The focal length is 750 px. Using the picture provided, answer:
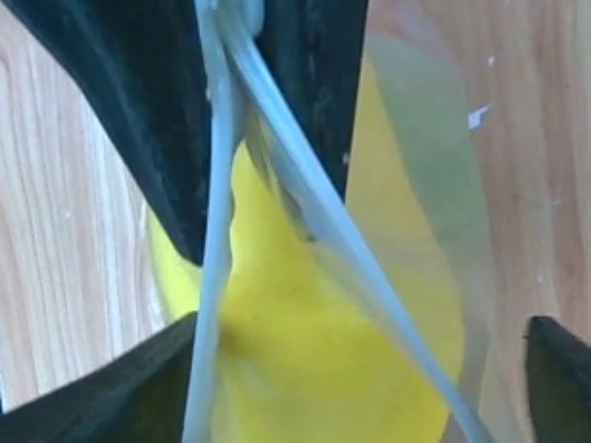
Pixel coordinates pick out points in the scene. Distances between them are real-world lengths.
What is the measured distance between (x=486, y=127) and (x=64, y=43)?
28.1cm

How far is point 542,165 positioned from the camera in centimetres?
33.7

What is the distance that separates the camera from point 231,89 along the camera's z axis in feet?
0.280

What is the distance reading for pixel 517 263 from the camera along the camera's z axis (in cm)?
33.8

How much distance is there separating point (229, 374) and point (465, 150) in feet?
0.724

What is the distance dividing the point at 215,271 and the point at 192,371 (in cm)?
3.6

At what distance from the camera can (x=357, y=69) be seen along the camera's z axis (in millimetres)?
87

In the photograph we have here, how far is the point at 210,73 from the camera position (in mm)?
83

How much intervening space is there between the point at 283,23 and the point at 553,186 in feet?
0.937

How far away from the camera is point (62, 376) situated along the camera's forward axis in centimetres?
35.2

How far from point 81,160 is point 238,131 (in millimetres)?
276

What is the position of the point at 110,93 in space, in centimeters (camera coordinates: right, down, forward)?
(-1.9, -1.4, 8.3)

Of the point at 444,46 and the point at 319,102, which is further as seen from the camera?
the point at 444,46

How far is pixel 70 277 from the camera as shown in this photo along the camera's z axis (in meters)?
0.352

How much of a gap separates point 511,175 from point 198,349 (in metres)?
0.242

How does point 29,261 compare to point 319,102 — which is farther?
point 29,261

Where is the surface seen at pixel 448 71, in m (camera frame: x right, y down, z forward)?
(0.071, -0.069, 0.340)

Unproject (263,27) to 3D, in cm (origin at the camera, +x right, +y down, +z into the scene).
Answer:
(-0.3, -2.1, 8.1)

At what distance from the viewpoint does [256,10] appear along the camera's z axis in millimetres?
79

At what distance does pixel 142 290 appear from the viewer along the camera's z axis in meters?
0.350
